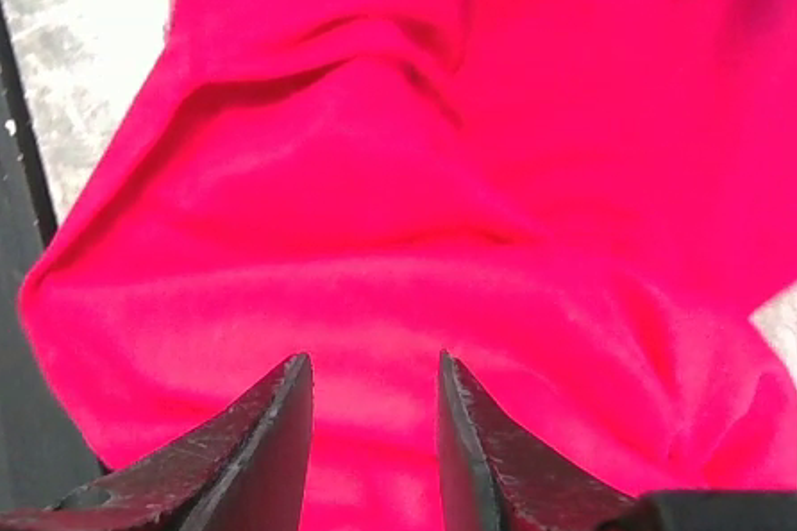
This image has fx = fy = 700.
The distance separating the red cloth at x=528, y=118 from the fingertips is 0.180 meters.
